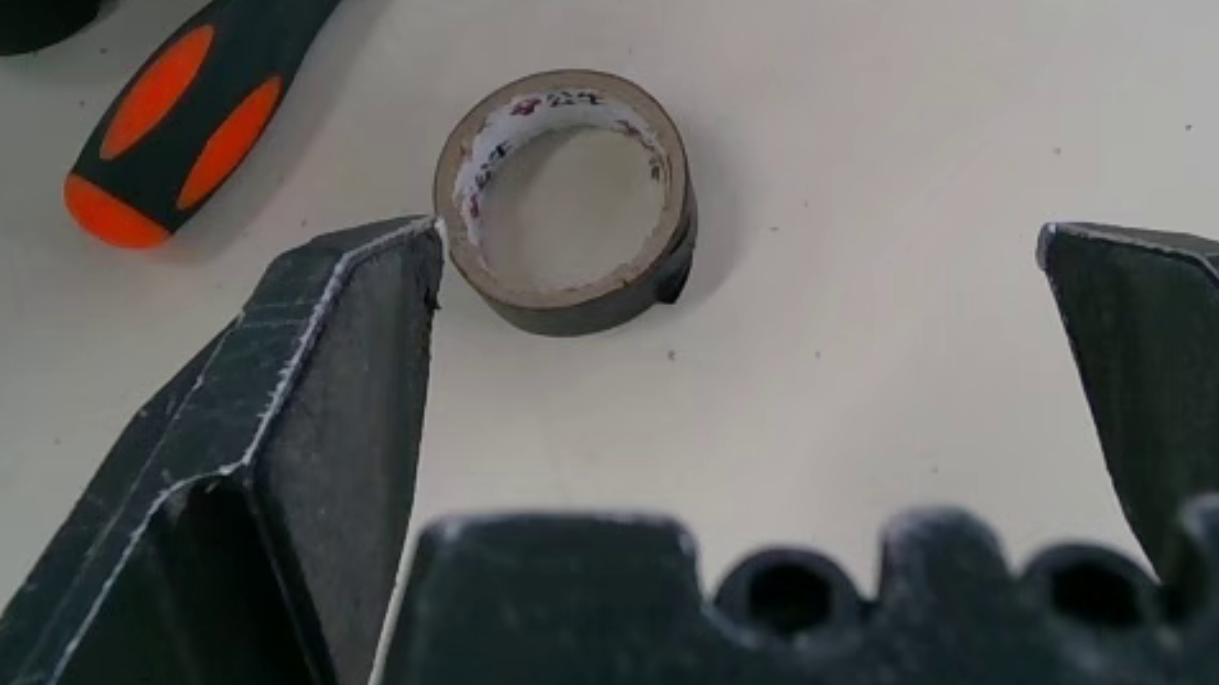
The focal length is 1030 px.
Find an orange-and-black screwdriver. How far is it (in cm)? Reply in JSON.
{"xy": [190, 118], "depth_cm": 20.8}
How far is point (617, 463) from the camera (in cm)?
19.7
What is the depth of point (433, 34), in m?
0.24
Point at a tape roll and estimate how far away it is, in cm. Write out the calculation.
Location: (553, 100)
Endpoints: (528, 77), (608, 328)
Apparent size = √((608 − 528)² + (328 − 77)²) = 263 px
Physical size ≈ 5.4 cm
Depth = focal length × physical size ÷ apparent size = 1030 × 5.4 ÷ 263 = 21.1 cm
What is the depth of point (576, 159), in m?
0.21
